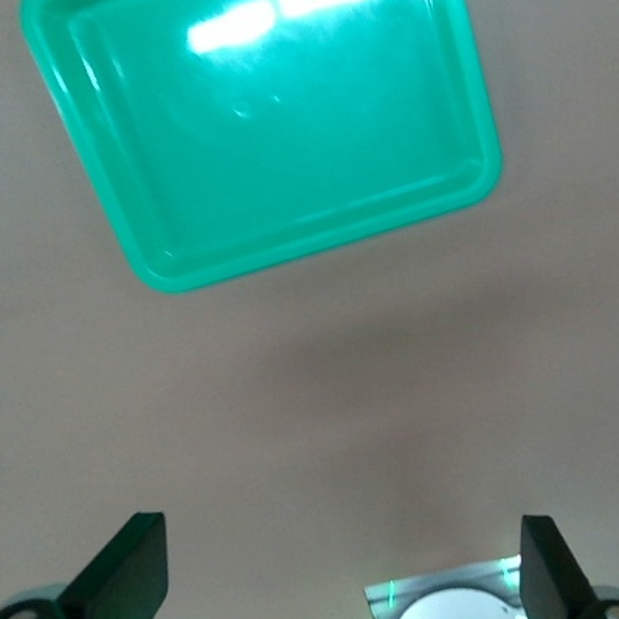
tool-frame move to the green tray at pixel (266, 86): Left: 0.088 meters; up: 0.211 meters; forward: 0.354 meters.
